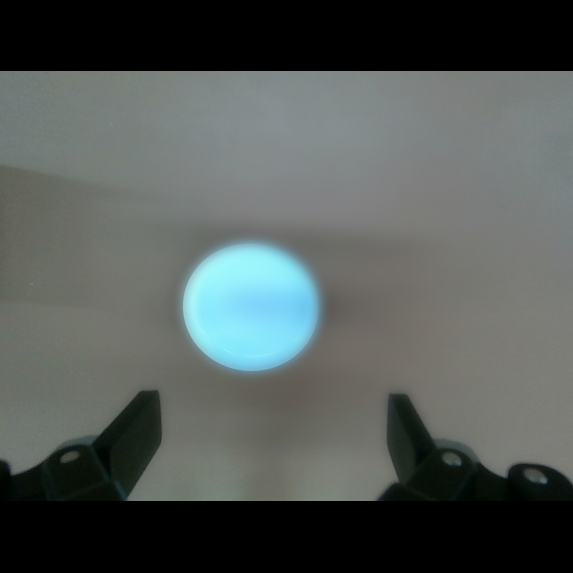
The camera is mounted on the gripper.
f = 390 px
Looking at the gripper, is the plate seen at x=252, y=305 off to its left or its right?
left
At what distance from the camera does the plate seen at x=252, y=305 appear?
549 millimetres
